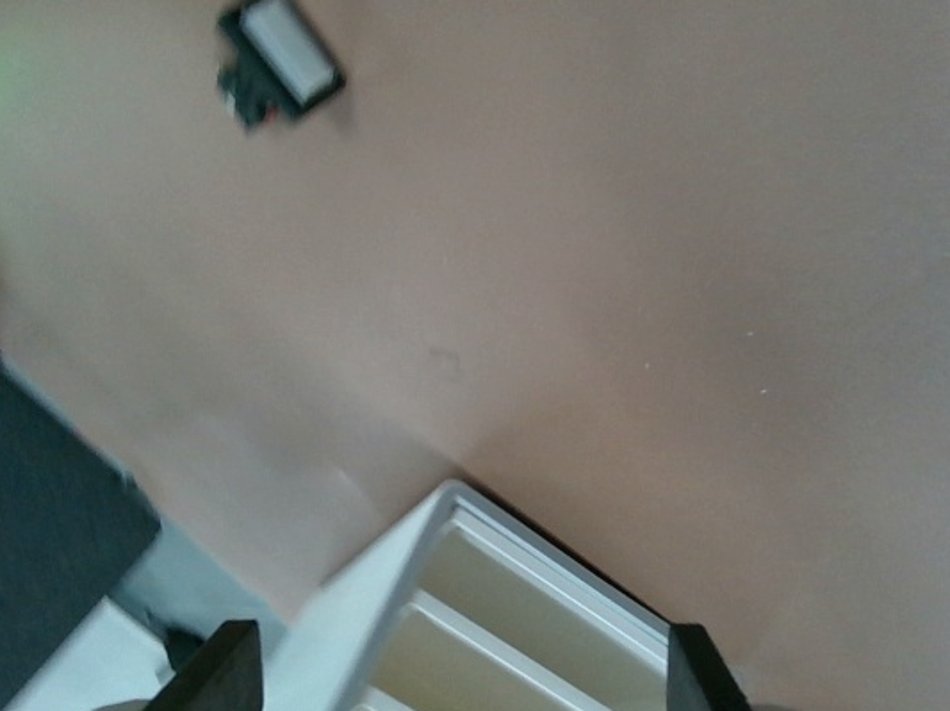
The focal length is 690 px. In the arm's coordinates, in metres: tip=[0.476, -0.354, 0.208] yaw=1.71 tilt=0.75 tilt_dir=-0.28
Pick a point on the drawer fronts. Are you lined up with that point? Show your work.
Drawer fronts: pixel (503, 679)
Where the gripper would land if lowered vertically: (650, 225)
Offset right in the picture ≈ -0.041 m
Offset up in the picture ≈ -0.296 m
Picture right, in the arm's axes = (cos(yaw), sin(yaw)) = (cos(1.71), sin(1.71)) = (-0.139, 0.990)
Picture up, in the arm's axes = (-sin(yaw), cos(yaw)) = (-0.990, -0.139)
Move = offset right × picture right + offset up × picture up = -0.041 × (-0.139, 0.990) + (-0.296) × (-0.990, -0.139) = (0.299, 0.001) m
New position = tip + move = (0.476, -0.354) + (0.299, 0.001) = (0.775, -0.353) m
Distance to move = √(0.299² + 0.001²) = 0.299 m
Lined up (within 0.02 m)? 0.299 ≥ 0.02, so no
